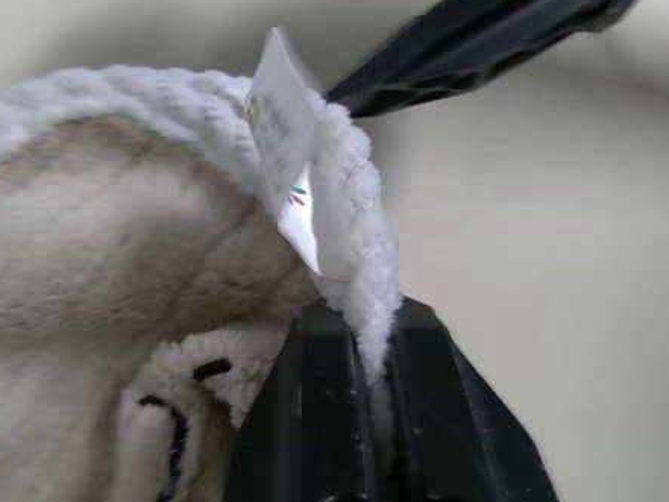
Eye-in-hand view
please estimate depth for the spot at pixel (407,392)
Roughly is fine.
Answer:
Around 3 in
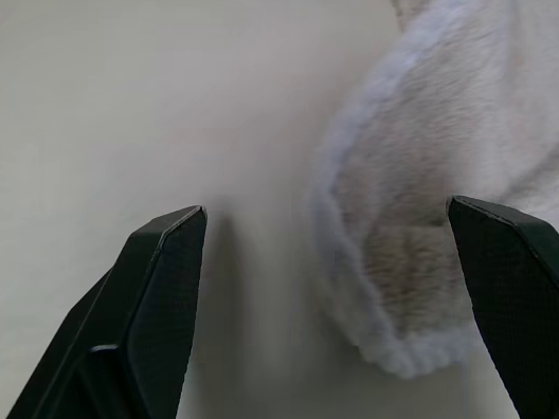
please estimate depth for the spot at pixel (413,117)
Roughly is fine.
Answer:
Around 4 in
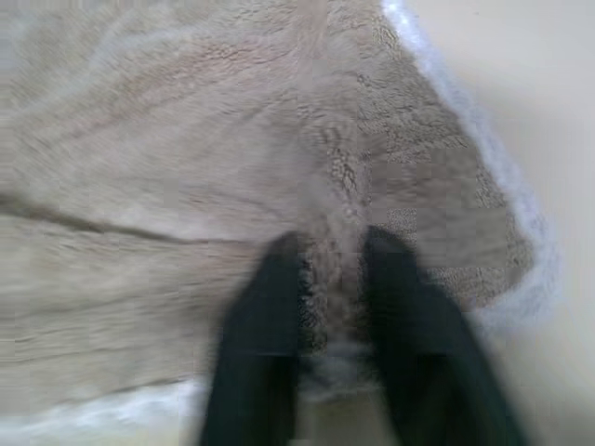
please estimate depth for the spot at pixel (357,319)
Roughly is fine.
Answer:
Around 3 in
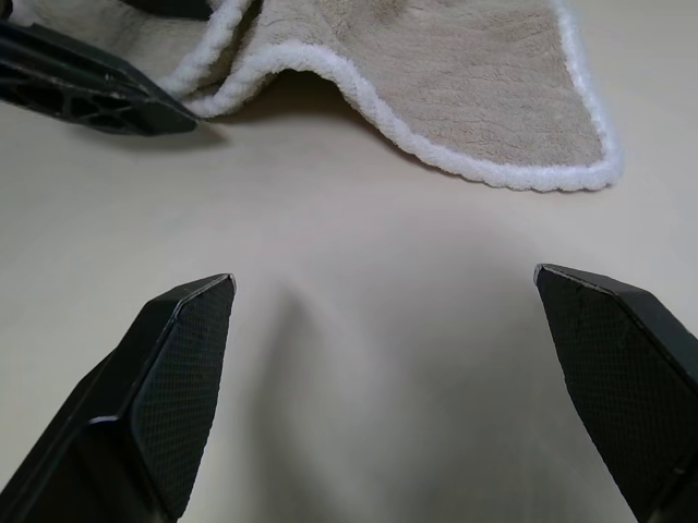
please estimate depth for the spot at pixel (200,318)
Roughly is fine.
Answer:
Around 3 in
